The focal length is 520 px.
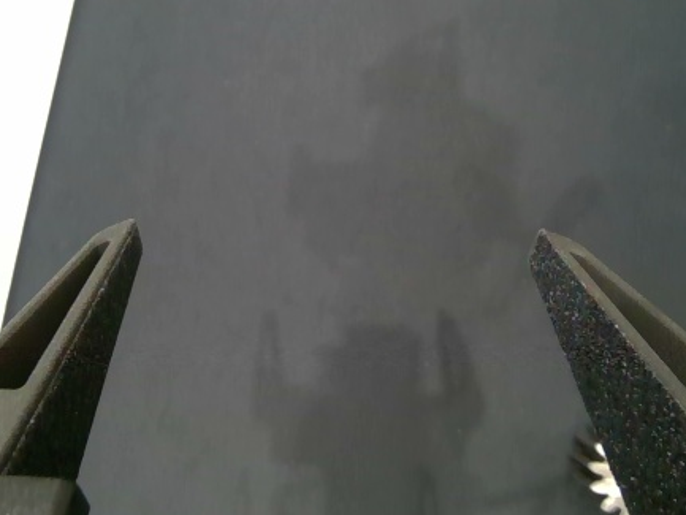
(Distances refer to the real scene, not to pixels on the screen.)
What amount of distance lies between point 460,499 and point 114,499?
0.700 feet

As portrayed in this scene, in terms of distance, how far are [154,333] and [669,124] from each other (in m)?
0.342

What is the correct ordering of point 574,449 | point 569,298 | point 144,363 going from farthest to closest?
point 144,363
point 574,449
point 569,298

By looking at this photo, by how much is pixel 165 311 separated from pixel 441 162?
0.202 m

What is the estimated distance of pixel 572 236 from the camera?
0.318 m

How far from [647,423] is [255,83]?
31.6 centimetres

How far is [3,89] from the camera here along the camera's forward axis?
0.361m

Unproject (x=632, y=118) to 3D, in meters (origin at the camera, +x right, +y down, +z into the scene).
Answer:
(0.173, -0.084, 0.326)

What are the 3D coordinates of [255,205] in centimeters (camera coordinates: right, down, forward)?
(-5.8, -3.4, 33.4)

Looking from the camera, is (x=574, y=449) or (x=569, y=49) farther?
(x=569, y=49)

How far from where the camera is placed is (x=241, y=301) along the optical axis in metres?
0.326

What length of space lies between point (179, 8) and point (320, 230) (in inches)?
7.62

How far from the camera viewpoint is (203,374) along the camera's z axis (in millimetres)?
321

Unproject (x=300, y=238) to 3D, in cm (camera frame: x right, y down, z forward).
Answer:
(-2.8, -1.2, 32.9)

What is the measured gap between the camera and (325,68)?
344 mm

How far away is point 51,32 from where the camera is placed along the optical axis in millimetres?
364

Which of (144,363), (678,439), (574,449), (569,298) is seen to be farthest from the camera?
(144,363)

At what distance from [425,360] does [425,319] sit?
0.025 metres

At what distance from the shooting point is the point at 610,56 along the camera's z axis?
1.090ft

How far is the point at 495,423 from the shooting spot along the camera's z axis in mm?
306

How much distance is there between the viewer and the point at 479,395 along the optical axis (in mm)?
309

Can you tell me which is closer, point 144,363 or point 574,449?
point 574,449

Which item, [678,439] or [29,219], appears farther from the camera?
[29,219]
